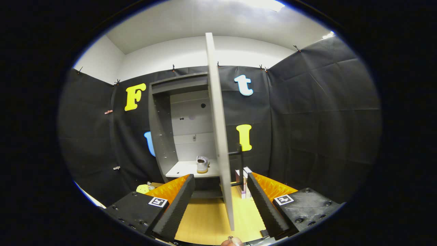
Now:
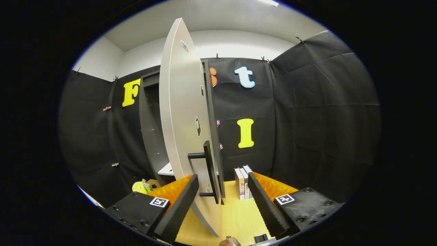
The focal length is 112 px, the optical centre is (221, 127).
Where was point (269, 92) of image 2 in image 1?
[266, 99]
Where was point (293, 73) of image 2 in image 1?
[289, 82]
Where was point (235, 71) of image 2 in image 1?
[235, 79]
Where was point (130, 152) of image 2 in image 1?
[132, 156]
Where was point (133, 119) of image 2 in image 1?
[136, 123]
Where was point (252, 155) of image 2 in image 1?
[251, 158]
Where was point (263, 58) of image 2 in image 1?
[260, 66]
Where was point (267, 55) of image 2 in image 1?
[265, 62]
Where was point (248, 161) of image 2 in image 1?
[247, 164]
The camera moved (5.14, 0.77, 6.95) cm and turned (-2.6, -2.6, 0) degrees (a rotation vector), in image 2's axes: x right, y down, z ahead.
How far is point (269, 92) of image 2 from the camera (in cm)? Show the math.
Match in image 1: (266, 99)
Lens distortion: too large to triangulate
Depth by eye ~ 102.8 cm
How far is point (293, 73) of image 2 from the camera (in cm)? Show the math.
Match in image 1: (289, 82)
Lens distortion: too large to triangulate
Depth by eye ~ 70.5 cm
